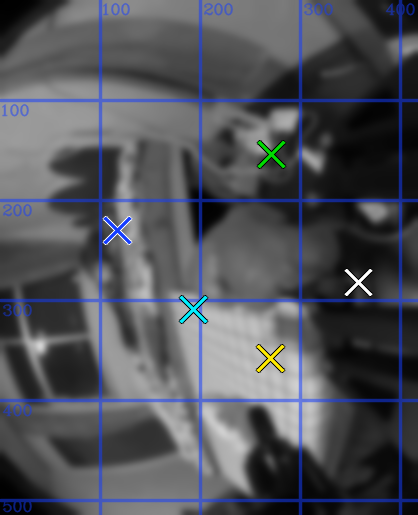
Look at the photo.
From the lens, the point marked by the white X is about 0.358 meters away.
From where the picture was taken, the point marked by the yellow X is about 0.287 meters away.
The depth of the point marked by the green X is 0.741 meters.
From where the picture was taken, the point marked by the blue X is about 1.282 meters away.
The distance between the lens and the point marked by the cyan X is 0.515 meters.
